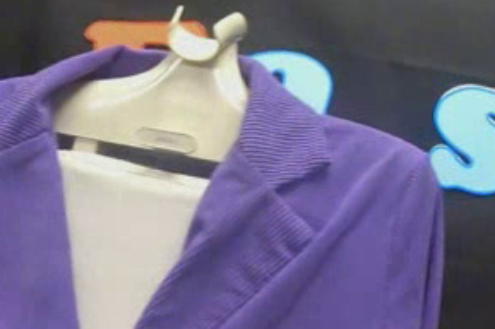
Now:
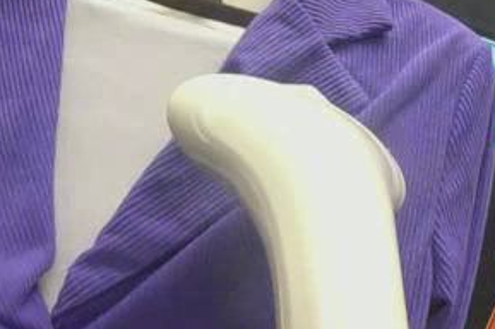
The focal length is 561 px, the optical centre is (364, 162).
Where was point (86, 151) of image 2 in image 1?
[98, 295]
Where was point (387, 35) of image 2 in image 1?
[328, 170]
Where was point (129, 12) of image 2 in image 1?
[112, 176]
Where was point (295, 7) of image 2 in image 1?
[243, 163]
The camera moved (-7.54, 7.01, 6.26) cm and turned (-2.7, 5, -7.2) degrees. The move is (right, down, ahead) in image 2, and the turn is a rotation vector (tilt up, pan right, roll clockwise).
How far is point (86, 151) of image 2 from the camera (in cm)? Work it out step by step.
Match in image 1: (98, 295)
Lens distortion: too large to triangulate
Estimated depth ≈ 27.2 cm
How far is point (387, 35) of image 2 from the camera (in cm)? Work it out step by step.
Match in image 1: (328, 170)
Lens distortion: too large to triangulate
Estimated depth ≈ 33.9 cm
